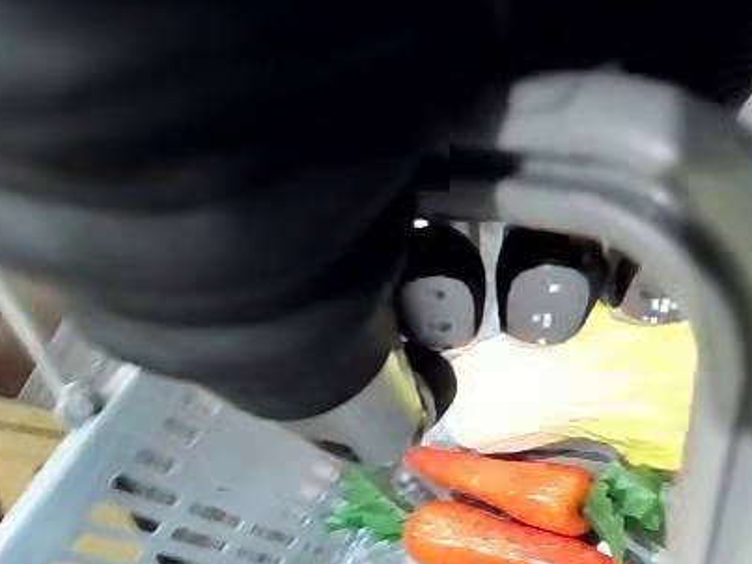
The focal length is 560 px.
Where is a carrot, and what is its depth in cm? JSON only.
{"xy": [543, 495], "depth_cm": 29.7}
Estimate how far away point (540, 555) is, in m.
0.295
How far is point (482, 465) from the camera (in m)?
0.321
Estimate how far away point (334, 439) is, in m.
0.101
